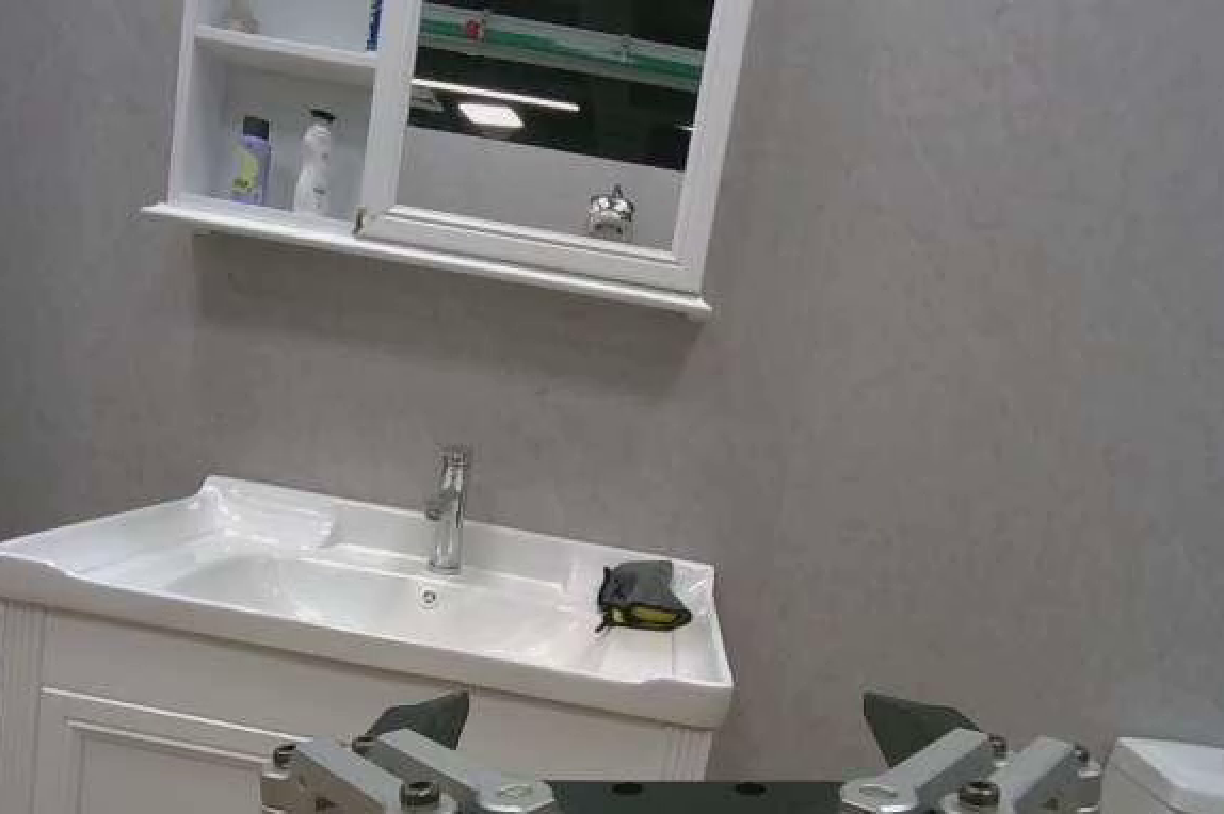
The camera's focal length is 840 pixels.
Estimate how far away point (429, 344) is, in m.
1.26
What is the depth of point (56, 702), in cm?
88.5
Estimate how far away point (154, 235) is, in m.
1.26
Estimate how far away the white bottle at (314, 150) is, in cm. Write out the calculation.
Real size ≈ 13.9 cm
Opposite edges: (310, 211), (317, 109)
Apparent size = sqrt((317 - 310)^2 + (211 - 109)^2) = 102 px
Depth = focal length * real size / apparent size = 840 * 13.9 / 102 = 114.5 cm
